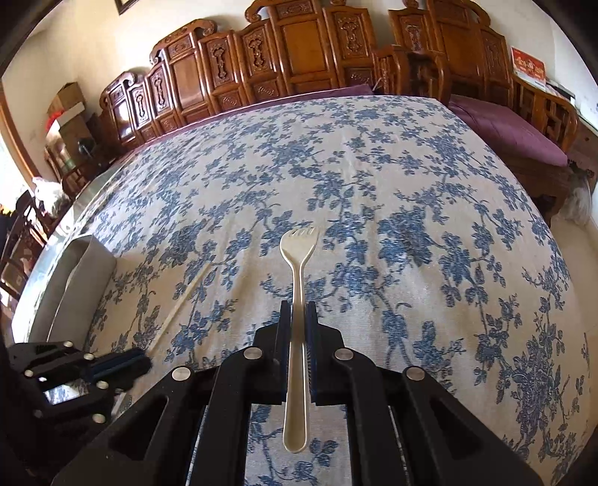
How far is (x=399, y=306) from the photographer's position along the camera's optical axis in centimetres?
14.4

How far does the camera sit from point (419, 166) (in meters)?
0.232

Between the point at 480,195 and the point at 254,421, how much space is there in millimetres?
292

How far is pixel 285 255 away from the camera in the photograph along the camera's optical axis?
0.140 metres

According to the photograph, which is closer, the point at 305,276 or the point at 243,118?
the point at 305,276

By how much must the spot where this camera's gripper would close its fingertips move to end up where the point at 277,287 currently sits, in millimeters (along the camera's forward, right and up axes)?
(45, -17, 10)

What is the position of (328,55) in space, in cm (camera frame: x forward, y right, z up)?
(78.9, 14.5, 93.7)

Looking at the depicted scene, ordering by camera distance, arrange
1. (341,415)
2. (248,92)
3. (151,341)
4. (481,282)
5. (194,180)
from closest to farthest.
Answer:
(341,415), (481,282), (151,341), (194,180), (248,92)

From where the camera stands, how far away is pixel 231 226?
0.758 ft

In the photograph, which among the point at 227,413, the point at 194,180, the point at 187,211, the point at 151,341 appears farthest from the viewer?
the point at 194,180

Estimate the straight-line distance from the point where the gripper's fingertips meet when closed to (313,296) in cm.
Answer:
3.6

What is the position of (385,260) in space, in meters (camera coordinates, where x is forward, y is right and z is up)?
(0.169, 0.068, -0.006)

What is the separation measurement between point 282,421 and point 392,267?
0.435 feet

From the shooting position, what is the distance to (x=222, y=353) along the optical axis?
0.149m

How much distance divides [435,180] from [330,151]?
0.144 metres

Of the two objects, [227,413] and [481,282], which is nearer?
[227,413]

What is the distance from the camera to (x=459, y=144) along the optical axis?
0.837 ft

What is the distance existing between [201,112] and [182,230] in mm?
1233

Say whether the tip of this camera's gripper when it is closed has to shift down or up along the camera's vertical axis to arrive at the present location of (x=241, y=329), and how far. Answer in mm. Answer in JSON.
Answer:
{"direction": "down", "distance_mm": 19}

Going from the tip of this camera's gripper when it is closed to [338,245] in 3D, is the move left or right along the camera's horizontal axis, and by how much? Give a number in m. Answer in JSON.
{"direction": "right", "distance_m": 0.032}

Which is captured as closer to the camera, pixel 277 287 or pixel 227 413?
pixel 227 413

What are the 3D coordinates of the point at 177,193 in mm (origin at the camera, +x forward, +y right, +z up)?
(307, -182, 89)

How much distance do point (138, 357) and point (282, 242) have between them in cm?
14.0

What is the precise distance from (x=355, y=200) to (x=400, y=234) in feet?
0.193

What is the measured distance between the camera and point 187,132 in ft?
1.817

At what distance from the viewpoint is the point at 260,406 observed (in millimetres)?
121

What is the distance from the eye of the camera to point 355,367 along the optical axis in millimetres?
71
